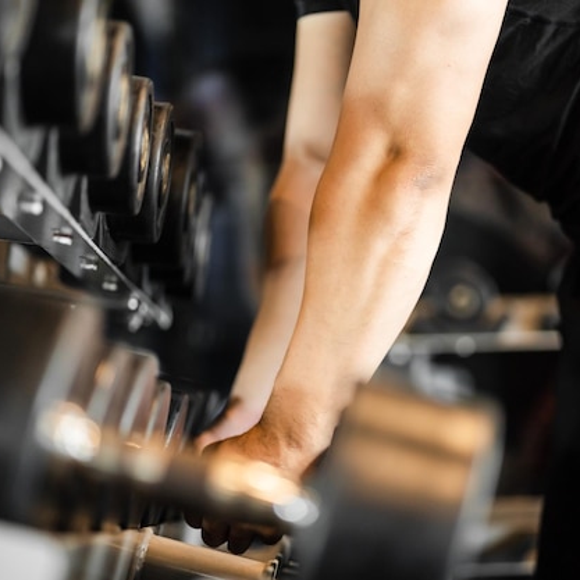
> Compare the depth of the dumbbell handle at (177, 473) and pixel (358, 301); which is closer to the camera?
dumbbell handle at (177, 473)
> Compare pixel (372, 102) with pixel (60, 488): which one is closer to the camera?
pixel (60, 488)
> distance from camera to pixel (376, 36), in cm? Digits only.
93.5
> Could you tell me how far apart the dumbbell handle at (177, 473) and pixel (60, 488) really are, in cm? Digits only.
5.5
> Any idea how far pixel (376, 36) is from pixel (358, 301), in cm? Digits only.
14.8
